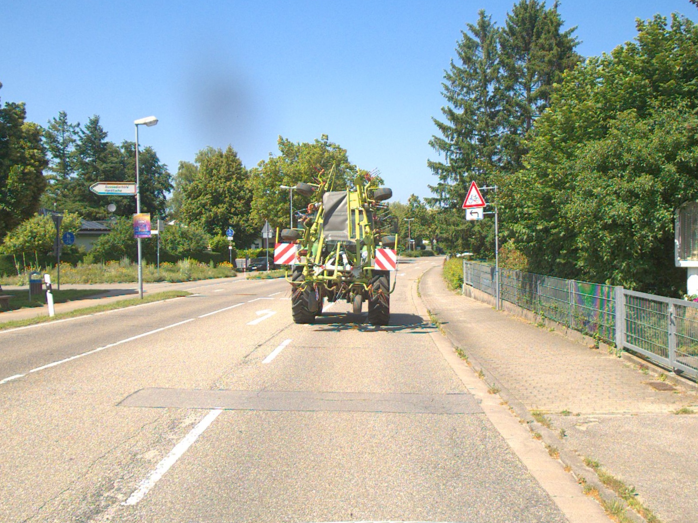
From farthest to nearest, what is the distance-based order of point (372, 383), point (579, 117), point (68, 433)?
point (579, 117) → point (372, 383) → point (68, 433)

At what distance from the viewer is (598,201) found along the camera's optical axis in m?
11.2

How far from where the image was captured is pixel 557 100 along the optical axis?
14.5m

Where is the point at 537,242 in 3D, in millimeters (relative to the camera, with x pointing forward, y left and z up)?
(14925, -3929, 375)

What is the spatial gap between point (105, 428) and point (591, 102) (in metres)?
9.18

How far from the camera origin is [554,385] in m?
8.52

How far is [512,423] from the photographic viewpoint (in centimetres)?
679

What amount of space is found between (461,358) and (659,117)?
476 cm

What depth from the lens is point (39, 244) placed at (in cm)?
5420

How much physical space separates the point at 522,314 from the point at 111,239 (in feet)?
153

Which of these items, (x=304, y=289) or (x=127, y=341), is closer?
(x=127, y=341)

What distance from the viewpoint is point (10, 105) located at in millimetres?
29637

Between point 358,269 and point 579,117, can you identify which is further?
point 358,269

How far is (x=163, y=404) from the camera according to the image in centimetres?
762

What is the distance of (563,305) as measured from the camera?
14.0 metres

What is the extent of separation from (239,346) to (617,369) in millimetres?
6365

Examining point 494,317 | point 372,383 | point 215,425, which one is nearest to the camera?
point 215,425

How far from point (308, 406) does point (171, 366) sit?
3.54 meters

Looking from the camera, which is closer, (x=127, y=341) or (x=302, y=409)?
(x=302, y=409)

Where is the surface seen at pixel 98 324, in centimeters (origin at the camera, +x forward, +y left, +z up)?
(1677, 582, -140)

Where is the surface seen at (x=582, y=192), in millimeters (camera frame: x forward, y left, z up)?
(11702, -3816, 1083)

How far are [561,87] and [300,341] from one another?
6.57 metres

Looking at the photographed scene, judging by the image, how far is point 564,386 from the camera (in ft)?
28.4
